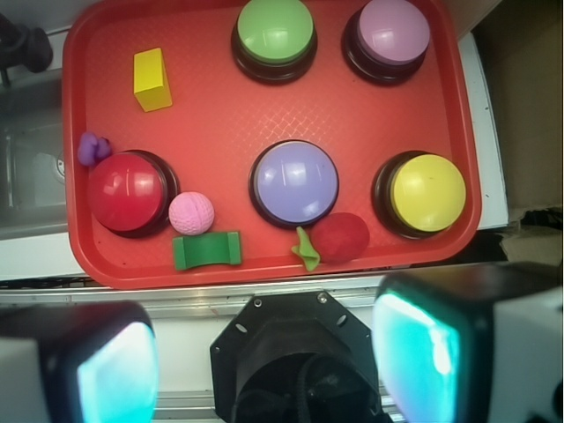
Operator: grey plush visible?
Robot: No
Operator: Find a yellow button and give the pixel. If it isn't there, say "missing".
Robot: 427,192
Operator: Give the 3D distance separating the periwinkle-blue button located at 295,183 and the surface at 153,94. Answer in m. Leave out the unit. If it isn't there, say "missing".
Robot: 0.180
